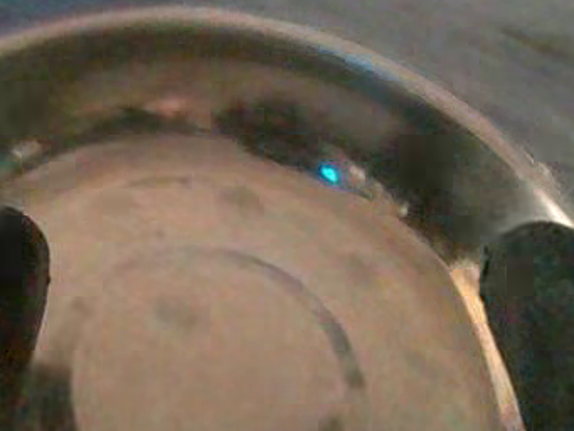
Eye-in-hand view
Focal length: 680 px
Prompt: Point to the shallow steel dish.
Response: (175, 366)

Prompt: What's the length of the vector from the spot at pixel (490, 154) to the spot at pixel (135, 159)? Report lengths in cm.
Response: 7.9 cm

